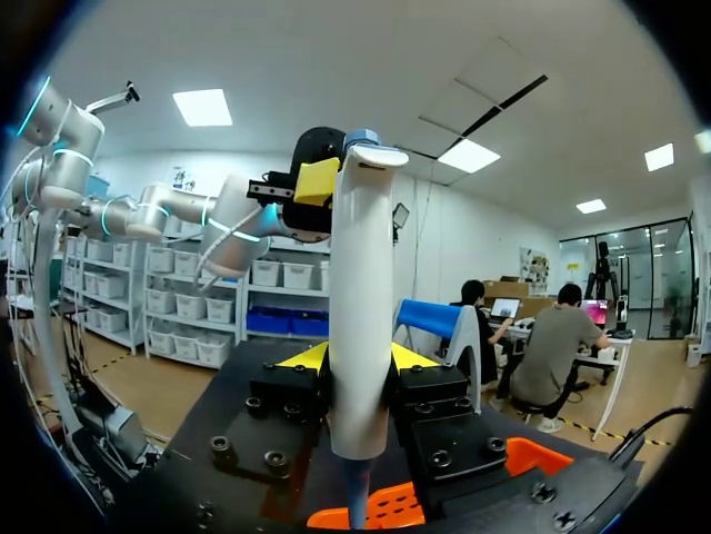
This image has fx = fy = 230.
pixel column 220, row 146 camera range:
2.41 m.
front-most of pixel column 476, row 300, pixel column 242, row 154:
Pixel column 476, row 300.
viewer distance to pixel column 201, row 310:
1.95 m.
